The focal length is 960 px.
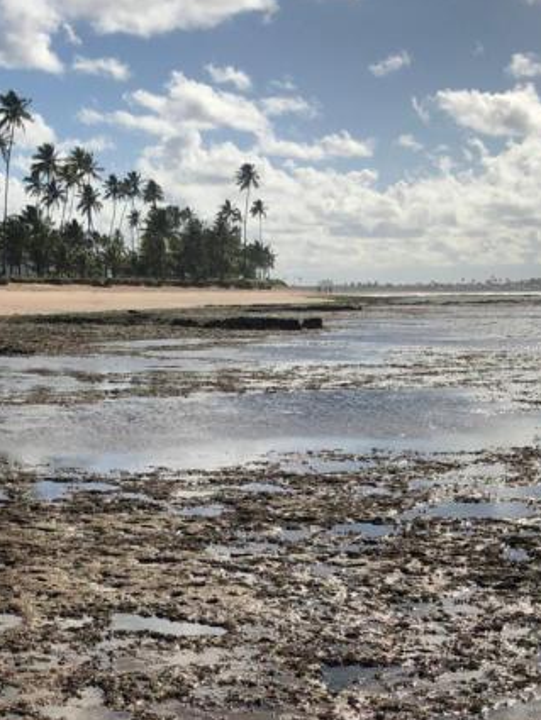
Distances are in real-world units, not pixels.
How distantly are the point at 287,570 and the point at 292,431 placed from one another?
9.20 meters

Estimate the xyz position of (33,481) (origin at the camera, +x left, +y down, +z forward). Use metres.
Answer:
(3.06, 1.56, 12.13)

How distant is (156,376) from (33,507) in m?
16.3

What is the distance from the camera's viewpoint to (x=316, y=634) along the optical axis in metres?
6.87

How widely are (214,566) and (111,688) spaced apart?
2942 mm

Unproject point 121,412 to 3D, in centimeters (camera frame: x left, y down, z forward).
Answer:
(300, 105, 1925)

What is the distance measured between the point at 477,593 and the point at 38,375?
20.0 m

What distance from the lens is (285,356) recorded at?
119ft

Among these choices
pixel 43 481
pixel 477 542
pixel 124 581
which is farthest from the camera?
pixel 43 481

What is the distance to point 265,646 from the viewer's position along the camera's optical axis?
259 inches

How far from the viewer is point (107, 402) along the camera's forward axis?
818 inches

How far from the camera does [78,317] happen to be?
53.3 metres

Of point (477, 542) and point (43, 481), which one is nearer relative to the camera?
point (477, 542)

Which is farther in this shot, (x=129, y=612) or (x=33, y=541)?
(x=33, y=541)

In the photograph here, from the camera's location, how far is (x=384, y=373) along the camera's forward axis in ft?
99.6

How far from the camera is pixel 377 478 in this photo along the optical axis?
13324 millimetres

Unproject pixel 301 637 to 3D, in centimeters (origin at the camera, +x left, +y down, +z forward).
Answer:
(-23, 200, 678)

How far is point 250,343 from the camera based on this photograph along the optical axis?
143 ft

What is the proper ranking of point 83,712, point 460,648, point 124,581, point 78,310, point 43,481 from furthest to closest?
point 78,310 → point 43,481 → point 124,581 → point 460,648 → point 83,712

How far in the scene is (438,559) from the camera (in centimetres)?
914

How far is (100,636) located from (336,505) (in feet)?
17.2

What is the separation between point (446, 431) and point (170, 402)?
246 inches
